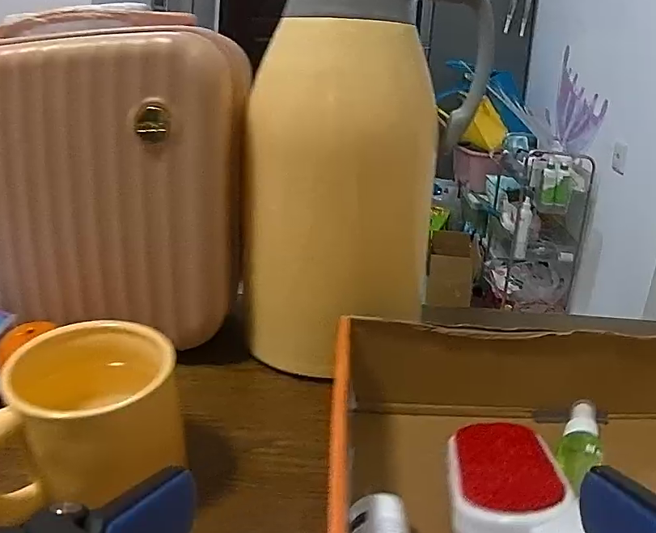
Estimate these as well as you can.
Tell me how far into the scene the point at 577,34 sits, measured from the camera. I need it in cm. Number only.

211.2

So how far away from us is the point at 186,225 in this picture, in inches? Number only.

15.8

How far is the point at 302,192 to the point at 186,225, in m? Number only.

0.081

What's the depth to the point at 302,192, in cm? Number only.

39.8

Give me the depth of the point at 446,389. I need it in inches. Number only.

15.3

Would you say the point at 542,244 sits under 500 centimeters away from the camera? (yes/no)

yes

